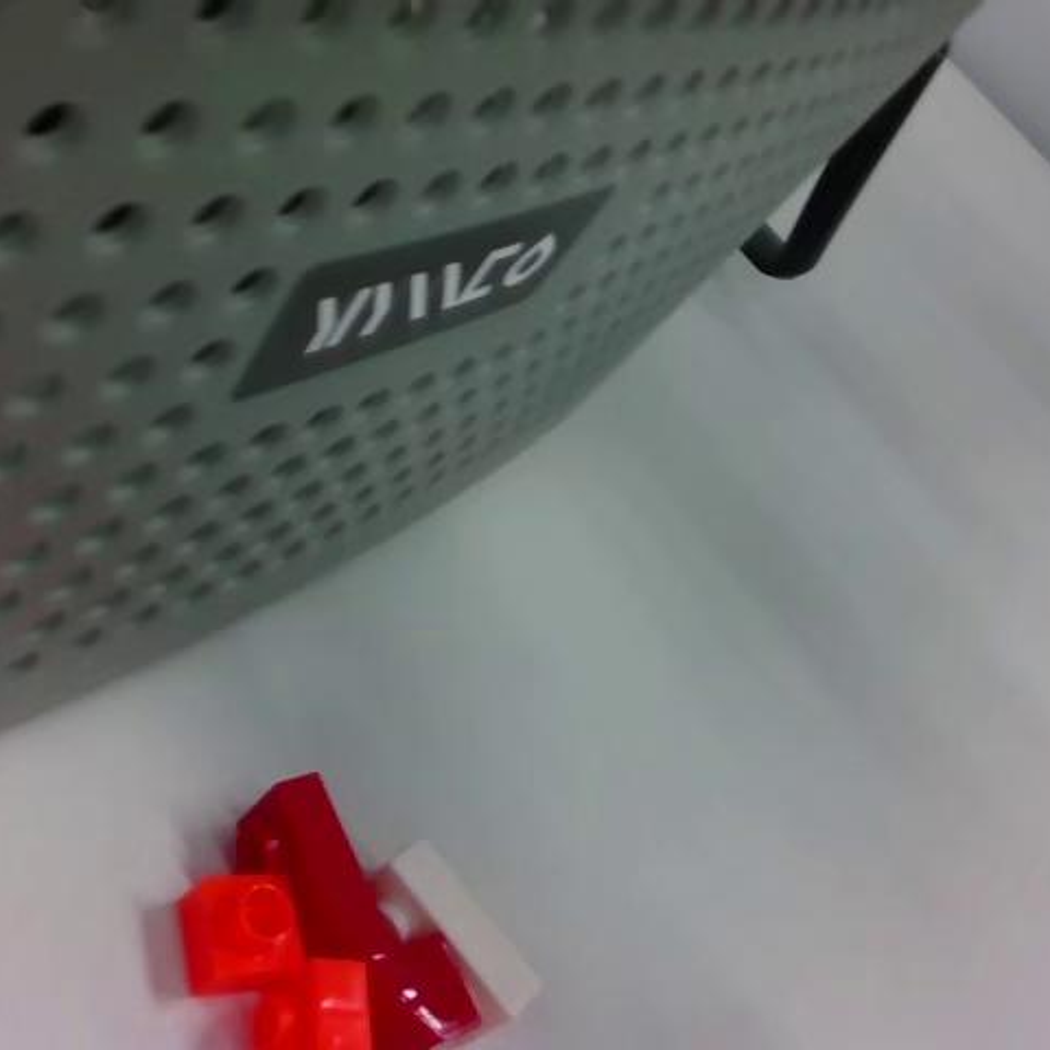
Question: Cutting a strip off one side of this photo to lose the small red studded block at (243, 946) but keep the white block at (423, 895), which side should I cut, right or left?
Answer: Left.

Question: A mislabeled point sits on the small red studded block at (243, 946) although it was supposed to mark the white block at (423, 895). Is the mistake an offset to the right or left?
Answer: Left.

